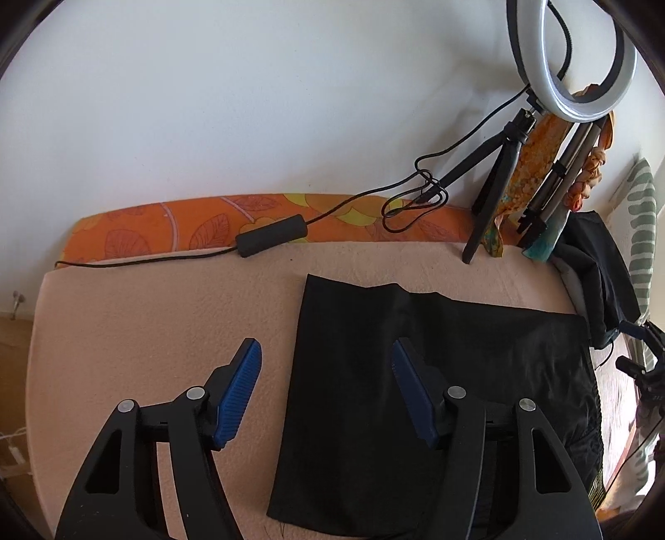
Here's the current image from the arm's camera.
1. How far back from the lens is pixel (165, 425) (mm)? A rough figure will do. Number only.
56
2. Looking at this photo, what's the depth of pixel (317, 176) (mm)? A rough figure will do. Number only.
291
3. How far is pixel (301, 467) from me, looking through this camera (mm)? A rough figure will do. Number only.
140
